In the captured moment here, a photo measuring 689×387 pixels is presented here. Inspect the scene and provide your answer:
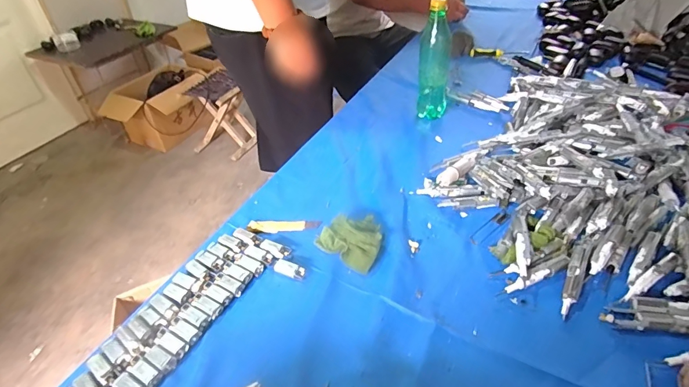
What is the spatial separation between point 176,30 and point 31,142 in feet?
2.90

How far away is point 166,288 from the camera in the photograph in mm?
548

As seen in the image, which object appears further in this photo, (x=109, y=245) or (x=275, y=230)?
(x=109, y=245)

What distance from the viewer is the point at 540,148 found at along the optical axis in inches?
28.20

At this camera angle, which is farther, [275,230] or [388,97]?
[388,97]

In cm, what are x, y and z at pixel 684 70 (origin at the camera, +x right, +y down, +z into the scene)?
(76.8, -27.7, 92.2)

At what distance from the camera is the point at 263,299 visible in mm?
545

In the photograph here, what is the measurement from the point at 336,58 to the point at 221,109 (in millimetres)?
703

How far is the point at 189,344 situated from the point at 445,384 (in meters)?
0.30

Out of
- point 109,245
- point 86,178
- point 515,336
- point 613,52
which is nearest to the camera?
point 515,336

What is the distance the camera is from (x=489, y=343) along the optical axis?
0.48 m

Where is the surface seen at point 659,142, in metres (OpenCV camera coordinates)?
(0.517, -0.083, 0.672)

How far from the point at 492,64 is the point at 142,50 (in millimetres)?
1847

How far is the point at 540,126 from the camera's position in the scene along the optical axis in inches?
30.05

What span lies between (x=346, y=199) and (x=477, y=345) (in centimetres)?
31.0

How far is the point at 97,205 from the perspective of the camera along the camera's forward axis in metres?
1.66

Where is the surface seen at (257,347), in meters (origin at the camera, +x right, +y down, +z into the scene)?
(-0.105, 0.186, 0.491)

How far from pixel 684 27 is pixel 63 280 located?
6.417 feet

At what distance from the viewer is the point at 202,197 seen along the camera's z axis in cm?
168.4

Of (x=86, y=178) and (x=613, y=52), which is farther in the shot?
(x=86, y=178)

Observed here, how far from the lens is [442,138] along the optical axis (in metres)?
0.82

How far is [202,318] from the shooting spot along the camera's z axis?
518 millimetres

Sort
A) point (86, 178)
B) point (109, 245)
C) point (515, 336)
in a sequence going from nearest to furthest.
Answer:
point (515, 336)
point (109, 245)
point (86, 178)
